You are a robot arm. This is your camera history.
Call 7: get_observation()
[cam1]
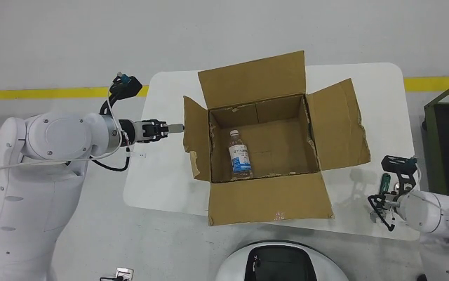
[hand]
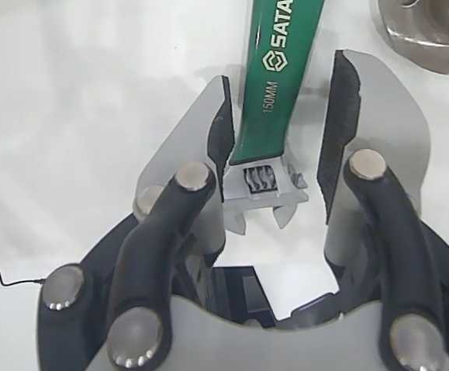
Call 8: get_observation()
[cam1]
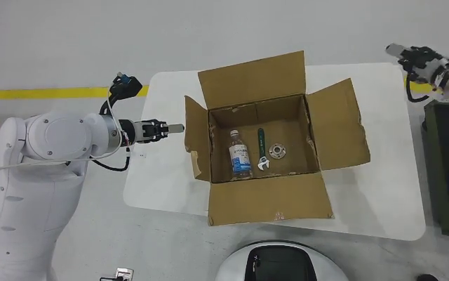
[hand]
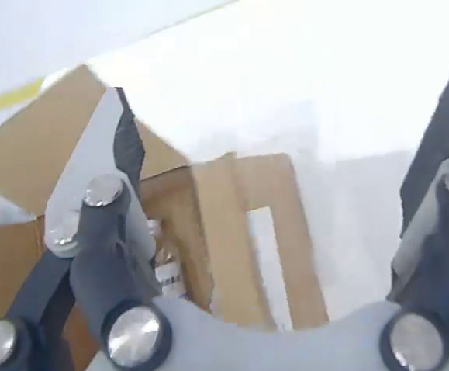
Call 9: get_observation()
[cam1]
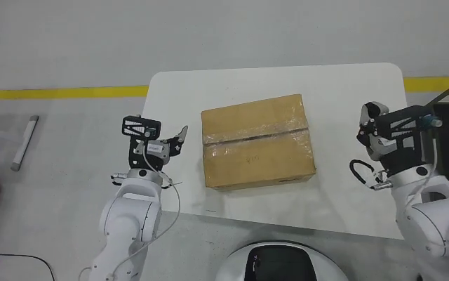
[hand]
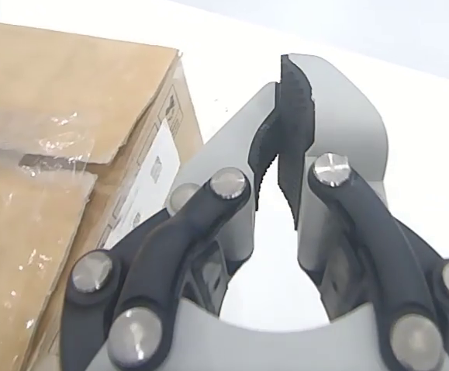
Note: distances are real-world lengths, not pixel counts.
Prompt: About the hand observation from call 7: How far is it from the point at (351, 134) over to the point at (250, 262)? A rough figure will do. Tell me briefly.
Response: It comes to 0.13 m.

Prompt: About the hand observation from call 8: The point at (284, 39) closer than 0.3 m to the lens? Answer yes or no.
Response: No

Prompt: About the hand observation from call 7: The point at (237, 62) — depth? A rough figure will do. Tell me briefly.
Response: Approximately 0.13 m.

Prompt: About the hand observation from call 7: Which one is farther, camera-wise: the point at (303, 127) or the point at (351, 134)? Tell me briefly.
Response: The more distant is the point at (303, 127).

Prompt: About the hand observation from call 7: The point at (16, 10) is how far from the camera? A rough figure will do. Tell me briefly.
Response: Roughly 0.13 m.

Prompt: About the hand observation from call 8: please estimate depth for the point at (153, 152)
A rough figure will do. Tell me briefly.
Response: Roughly 0.34 m.

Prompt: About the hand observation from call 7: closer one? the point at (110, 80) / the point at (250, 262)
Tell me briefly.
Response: the point at (110, 80)

